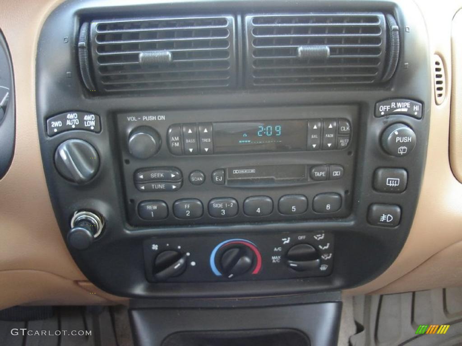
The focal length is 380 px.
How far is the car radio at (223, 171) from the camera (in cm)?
31.4
